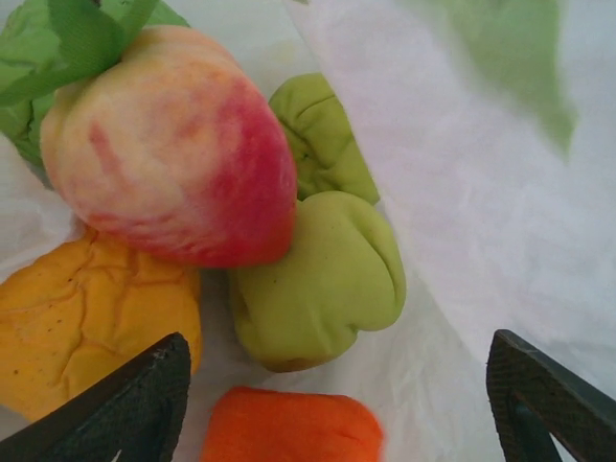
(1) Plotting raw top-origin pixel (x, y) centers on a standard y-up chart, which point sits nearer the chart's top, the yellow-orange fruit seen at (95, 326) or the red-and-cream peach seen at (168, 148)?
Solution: the yellow-orange fruit
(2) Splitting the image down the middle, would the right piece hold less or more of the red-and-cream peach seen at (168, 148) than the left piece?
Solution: less
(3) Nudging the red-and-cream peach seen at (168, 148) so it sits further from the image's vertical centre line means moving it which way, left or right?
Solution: left
